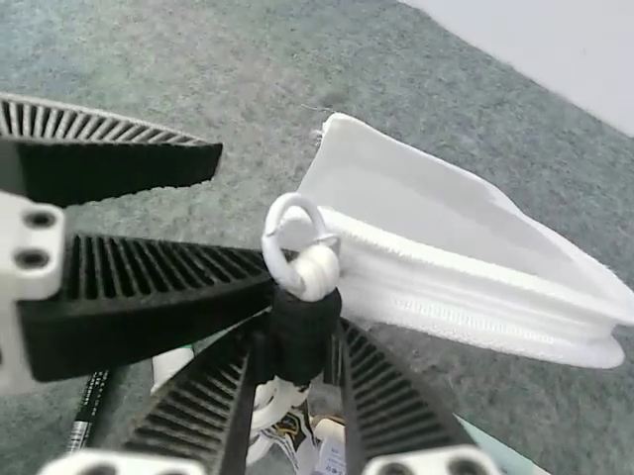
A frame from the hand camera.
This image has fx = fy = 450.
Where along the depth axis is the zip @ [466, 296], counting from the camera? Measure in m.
about 0.166 m

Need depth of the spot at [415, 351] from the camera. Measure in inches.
about 10.0 in

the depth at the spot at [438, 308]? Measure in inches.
about 6.4 in

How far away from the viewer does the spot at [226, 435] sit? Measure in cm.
about 8.3 cm

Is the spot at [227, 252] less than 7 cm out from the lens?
nope

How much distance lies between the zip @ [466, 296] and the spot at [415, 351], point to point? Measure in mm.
about 97 mm

